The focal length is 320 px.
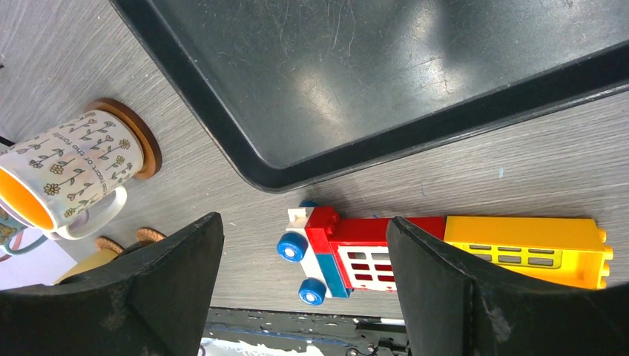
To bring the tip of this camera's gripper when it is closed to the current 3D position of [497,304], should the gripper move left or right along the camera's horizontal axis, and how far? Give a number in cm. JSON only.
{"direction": "right", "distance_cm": 4.0}

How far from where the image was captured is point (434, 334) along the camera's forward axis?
0.094m

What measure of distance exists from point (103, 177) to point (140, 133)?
6.3 cm

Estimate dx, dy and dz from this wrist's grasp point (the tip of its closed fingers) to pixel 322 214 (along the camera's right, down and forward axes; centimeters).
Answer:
(1.4, 1.3, 15.2)

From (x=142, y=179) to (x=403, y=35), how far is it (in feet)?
1.197

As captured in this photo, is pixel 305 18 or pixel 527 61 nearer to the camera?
pixel 527 61

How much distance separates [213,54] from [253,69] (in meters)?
0.040

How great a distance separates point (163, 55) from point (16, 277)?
83.3 centimetres

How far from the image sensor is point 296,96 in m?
0.266

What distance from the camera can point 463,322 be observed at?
7.6 cm

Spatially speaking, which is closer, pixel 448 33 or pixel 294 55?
pixel 448 33

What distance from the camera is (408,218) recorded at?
0.287 m

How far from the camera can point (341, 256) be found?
0.294 meters

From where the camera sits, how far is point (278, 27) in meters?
0.238

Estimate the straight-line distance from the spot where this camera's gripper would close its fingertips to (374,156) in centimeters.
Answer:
11.5

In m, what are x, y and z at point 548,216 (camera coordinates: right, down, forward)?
(0.178, 0.026, 0.238)

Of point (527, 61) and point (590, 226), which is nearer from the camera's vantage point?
point (527, 61)

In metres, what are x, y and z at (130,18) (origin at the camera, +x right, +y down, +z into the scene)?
(-0.148, -0.134, 0.260)

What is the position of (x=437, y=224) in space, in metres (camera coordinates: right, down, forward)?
(0.106, 0.035, 0.268)

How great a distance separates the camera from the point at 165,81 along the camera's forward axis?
317 millimetres

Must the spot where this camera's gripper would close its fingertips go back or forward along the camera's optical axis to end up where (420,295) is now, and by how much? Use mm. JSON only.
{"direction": "back", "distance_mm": 43}

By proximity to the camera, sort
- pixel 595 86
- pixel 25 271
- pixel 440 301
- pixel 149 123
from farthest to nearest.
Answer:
pixel 25 271 > pixel 149 123 > pixel 595 86 > pixel 440 301

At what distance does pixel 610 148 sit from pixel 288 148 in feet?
0.761

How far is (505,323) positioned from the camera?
60mm

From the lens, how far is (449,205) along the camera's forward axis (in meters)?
0.267

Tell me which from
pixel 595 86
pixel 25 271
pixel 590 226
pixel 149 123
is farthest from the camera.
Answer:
pixel 25 271

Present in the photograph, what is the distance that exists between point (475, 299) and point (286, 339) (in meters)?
0.541
